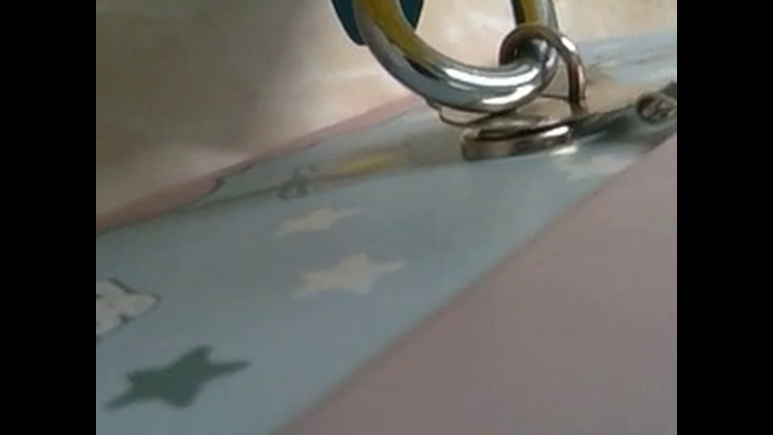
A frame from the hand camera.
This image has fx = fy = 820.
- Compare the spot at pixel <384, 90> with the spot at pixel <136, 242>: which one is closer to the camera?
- the spot at pixel <136, 242>
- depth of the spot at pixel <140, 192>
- 3.7 in
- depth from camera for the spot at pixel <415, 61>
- 3.2 in
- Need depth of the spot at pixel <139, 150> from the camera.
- 3.7 in
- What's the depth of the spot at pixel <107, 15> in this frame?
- 3.5 in
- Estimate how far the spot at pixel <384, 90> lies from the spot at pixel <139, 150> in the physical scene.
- 1.8 in
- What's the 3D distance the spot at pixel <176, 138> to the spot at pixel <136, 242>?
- 0.8 in
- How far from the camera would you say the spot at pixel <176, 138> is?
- 3.8 in
